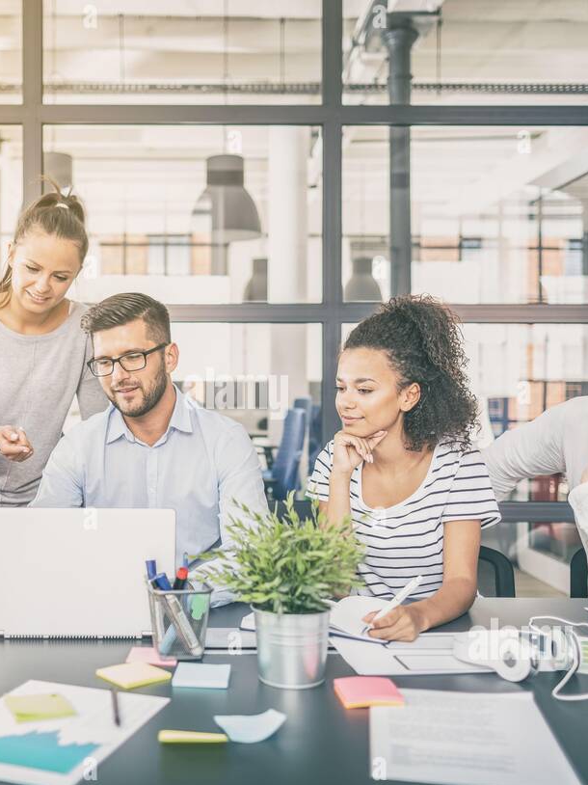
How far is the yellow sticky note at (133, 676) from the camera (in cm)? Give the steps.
Opposite edges: (96, 676), (171, 676)
Physical size ≈ 12.1 cm
Apparent size = 171 - 96 = 75 px
Focal length ≈ 800 px
Distance from the camera = focal length * physical size / apparent size = 800 * 12.1 / 75 = 129.1 cm
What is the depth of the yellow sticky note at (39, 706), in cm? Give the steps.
Opposite edges: (7, 709), (72, 705)
Physical size ≈ 9.3 cm
Apparent size = sqrt((72 - 7)^2 + (709 - 705)^2) = 65 px
Distance from the camera = focal length * physical size / apparent size = 800 * 9.3 / 65 = 114.5 cm
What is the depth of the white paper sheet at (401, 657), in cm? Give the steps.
Opposite edges: (330, 639), (491, 670)
Physical size ≈ 28.9 cm
Apparent size = sqrt((491 - 330)^2 + (670 - 639)^2) = 164 px
Distance from the camera = focal length * physical size / apparent size = 800 * 28.9 / 164 = 141.0 cm
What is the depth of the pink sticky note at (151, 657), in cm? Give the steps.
Opposite edges: (128, 654), (177, 662)
Physical size ≈ 8.8 cm
Apparent size = sqrt((177 - 128)^2 + (662 - 654)^2) = 50 px
Distance from the camera = focal length * physical size / apparent size = 800 * 8.8 / 50 = 140.8 cm
